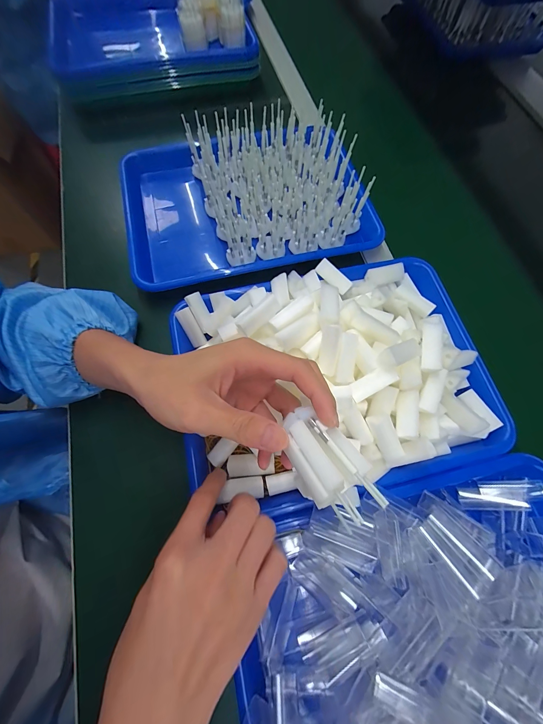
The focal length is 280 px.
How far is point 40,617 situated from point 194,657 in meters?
0.284

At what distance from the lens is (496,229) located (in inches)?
36.38

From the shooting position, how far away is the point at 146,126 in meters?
0.502

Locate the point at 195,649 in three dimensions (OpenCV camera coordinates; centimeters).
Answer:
(-4.3, 16.4, 16.2)

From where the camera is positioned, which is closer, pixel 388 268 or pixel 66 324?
pixel 66 324

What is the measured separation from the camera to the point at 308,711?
218mm

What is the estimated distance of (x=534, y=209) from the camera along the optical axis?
2.851ft

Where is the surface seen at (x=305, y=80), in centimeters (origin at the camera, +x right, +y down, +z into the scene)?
(9.3, -77.7, 78.5)

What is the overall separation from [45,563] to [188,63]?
0.744 meters

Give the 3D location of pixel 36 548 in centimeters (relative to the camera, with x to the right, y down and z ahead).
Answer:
(-27.6, 22.0, 33.4)

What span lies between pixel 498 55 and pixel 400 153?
0.247 meters

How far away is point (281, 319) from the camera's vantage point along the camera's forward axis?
267 millimetres

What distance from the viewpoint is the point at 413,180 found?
0.888m

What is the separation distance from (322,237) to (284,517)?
0.340 metres

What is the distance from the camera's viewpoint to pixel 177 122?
0.497m

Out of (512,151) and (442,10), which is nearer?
(442,10)

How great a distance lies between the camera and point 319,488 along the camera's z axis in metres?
0.160

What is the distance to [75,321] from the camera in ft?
0.860

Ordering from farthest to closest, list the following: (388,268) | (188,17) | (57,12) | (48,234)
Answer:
(48,234) → (57,12) → (188,17) → (388,268)

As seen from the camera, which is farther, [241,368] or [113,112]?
[113,112]

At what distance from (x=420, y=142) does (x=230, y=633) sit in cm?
109.0

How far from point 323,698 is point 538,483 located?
0.871 feet

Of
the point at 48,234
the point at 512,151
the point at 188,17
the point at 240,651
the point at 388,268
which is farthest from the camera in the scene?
the point at 48,234
